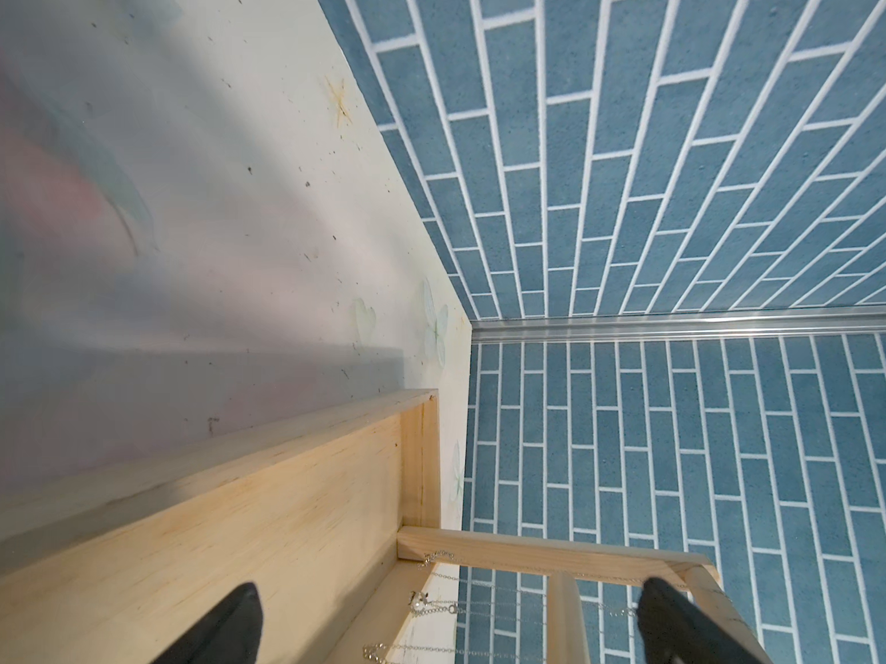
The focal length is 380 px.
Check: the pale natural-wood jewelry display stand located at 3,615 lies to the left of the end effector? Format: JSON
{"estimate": true}
